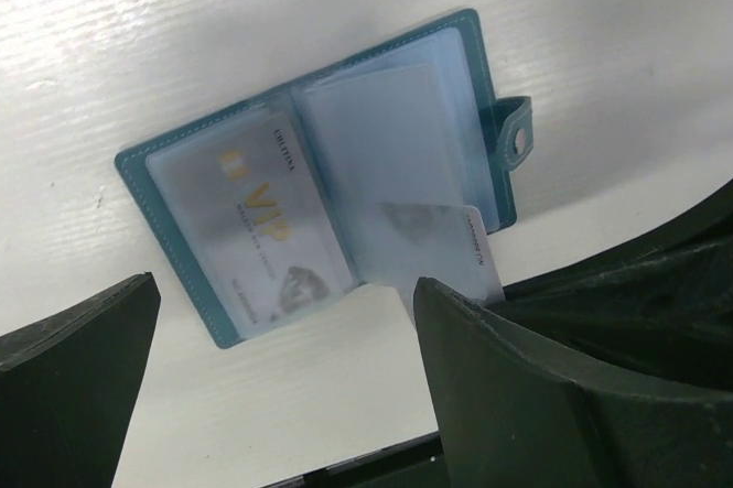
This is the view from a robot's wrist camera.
Would the whitish VIP card at column 232, row 176 be in the half of this photo touching the neighbouring image if the neighbour went on the right?
no
Which half of the picture (left or right) would you mask so that the whitish VIP card at column 232, row 176 stays visible?
right
